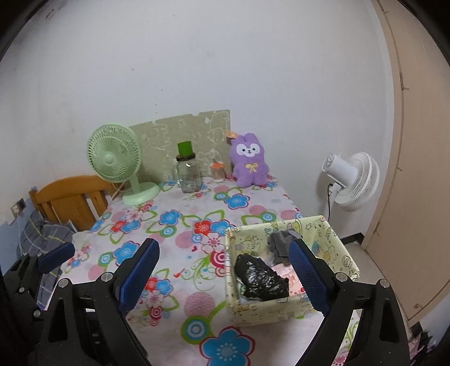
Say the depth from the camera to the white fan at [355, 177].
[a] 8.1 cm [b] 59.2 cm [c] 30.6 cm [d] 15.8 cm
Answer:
b
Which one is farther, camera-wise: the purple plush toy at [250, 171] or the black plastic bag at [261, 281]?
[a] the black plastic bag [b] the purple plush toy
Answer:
b
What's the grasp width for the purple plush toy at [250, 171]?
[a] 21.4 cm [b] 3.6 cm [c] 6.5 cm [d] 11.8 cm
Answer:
d
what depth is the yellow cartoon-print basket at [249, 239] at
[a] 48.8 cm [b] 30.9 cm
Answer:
b
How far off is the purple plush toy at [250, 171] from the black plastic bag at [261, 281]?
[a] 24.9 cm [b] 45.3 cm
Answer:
b
